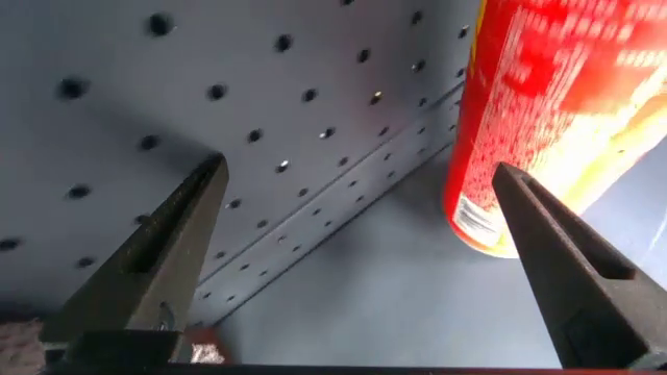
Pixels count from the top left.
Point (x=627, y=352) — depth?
About 7 cm
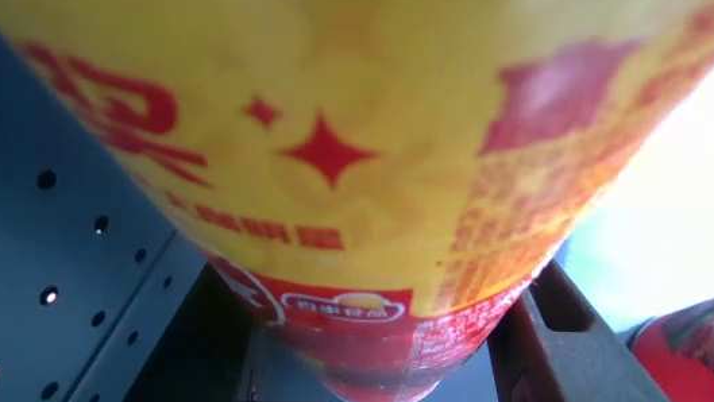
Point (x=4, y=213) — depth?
About 11 cm
